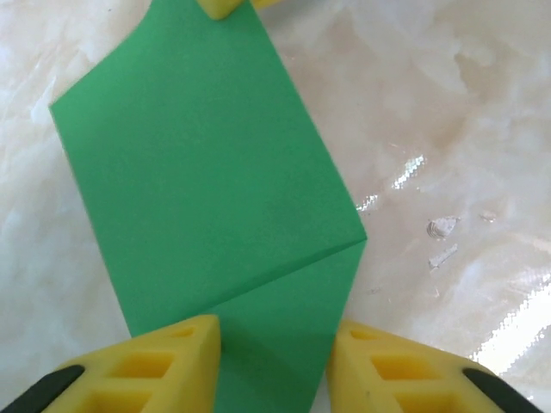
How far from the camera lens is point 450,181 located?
0.115 metres

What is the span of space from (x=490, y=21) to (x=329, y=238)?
9.6 cm

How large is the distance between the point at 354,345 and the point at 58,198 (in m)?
0.136

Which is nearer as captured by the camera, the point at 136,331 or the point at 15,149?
the point at 136,331

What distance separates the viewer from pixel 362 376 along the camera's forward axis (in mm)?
62

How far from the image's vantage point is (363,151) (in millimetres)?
122

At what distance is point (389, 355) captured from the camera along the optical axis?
7.1cm

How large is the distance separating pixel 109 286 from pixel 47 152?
67mm

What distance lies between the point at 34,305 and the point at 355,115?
0.153 m

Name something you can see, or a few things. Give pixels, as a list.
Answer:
- green sheet [207,190]

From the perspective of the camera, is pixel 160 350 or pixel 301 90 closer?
pixel 160 350

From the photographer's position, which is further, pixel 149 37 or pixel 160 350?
pixel 149 37

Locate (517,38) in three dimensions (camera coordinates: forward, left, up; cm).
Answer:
(11.5, -8.5, 5.9)

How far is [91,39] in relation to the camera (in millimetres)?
150

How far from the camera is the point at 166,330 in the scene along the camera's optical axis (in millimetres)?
80

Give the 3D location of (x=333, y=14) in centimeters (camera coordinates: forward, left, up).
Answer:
(12.9, -2.4, 7.5)

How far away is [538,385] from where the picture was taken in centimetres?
10.5

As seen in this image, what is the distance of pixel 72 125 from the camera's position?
0.462ft
